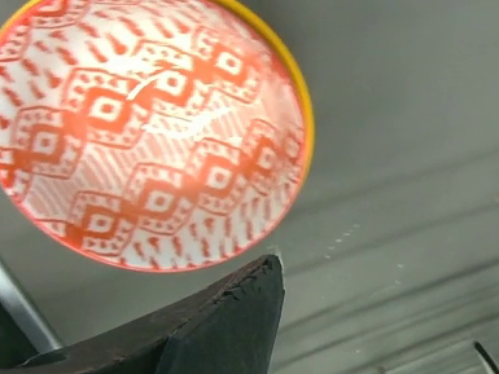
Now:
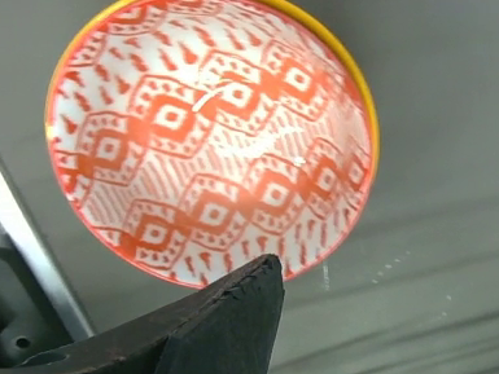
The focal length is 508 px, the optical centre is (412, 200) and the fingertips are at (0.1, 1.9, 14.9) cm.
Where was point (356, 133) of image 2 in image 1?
[288, 109]
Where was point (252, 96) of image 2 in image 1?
[186, 83]
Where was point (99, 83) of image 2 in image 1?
[27, 78]
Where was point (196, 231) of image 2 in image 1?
[143, 218]
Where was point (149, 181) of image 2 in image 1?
[91, 173]
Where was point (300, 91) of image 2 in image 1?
[232, 74]
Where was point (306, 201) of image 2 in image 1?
[249, 180]
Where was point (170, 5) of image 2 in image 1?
out of view
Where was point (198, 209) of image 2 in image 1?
[144, 197]
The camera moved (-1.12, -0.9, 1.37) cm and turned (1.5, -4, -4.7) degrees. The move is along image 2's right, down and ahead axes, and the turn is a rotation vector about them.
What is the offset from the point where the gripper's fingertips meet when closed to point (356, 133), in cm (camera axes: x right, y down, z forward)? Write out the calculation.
Match in image 1: (288, 109)
Lens distortion: small
Without the rotation = (288, 109) rotated by (-1.5, 4, 4.7) degrees = (333, 116)
Disparity in x = 333 - 356 = -23 px
Pixels from centre = 333 - 412 = -79 px
Depth = (focal length × move right - pixels from centre × move ahead) / disparity = (508 × (-1.12) - (-79) × 1.37) / (-23) = (-568.96 - (-108.23)) / (-23) = -460.73 / (-23) = 20.0 cm
Right of the camera = (x - centre x) × depth / focal length = (356 - 412) × 20.0 / 508 = -2.2 cm
Down from the camera = (y - centre y) × depth / focal length = (133 - 200) × 20.0 / 508 = -2.6 cm
From the fingertips = (right, down, depth) - fingertips = (-2.2, -2.6, 20.0) - (0.1, 1.9, 14.9) = (-2.3, -4.5, 5.1) cm
Between the fingers? no
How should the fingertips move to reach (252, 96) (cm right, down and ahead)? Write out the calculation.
Match in image 1: (186, 83)
Lens distortion: small
Without the rotation = (186, 83) rotated by (-1.5, 4, 4.7) degrees = (238, 84)
Disparity in x = 238 - 252 = -14 px
Pixels from centre = 238 - 412 = -174 px
Depth = (focal length × move right - pixels from centre × move ahead) / disparity = (508 × (-1.12) - (-174) × 1.37) / (-14) = (-568.96 - (-238.38)) / (-14) = -330.58 / (-14) = 23.6 cm
Right of the camera = (x - centre x) × depth / focal length = (252 - 412) × 23.6 / 508 = -7.4 cm
Down from the camera = (y - centre y) × depth / focal length = (96 - 200) × 23.6 / 508 = -4.8 cm
From the fingertips = (right, down, depth) - fingertips = (-7.4, -4.8, 23.6) - (0.1, 1.9, 14.9) = (-7.5, -6.7, 8.7) cm
Between the fingers? no
